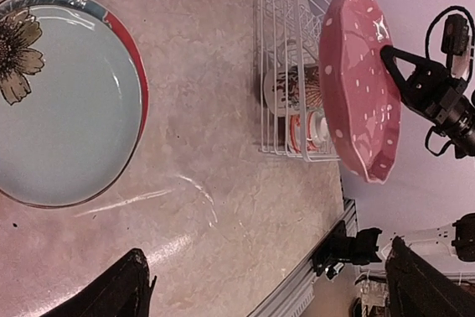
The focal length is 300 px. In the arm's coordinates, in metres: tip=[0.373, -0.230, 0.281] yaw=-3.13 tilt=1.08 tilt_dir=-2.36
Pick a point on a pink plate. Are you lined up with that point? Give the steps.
Pink plate: at (347, 104)
Spot straight below the gripper: (70, 206)
Offset right in the image ≈ 0.113 m
Offset up in the image ≈ 0.081 m
Image right, in the arm's axes = (cos(yaw), sin(yaw)) = (cos(-3.13), sin(-3.13)) = (-1.000, -0.012)
Image up, in the arm's axes = (-sin(yaw), cos(yaw)) = (0.012, -1.000)
Move = offset right · image right + offset up · image up = 0.113 · (-1.000, -0.012) + 0.081 · (0.012, -1.000) = (-0.112, -0.082) m
Goal = tip + move = (0.373, -0.230) + (-0.112, -0.082) = (0.261, -0.312) m
Length of the move = √((-0.112)² + (-0.082)²) = 0.139 m
Lined up (within 0.02 m)? 0.139 ≥ 0.02, so no
